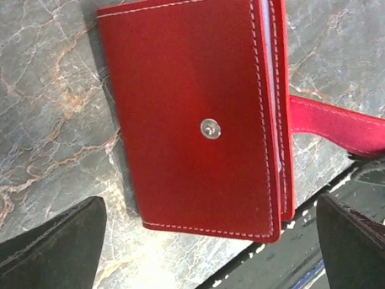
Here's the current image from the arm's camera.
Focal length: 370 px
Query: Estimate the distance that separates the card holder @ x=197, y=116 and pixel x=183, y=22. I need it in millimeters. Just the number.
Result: 37
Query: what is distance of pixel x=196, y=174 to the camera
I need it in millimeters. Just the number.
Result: 164
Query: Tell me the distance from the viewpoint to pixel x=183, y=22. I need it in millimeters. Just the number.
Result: 142
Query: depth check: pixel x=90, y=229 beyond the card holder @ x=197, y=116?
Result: no
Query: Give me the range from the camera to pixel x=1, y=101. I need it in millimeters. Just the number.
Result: 149
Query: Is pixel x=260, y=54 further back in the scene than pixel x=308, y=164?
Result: no
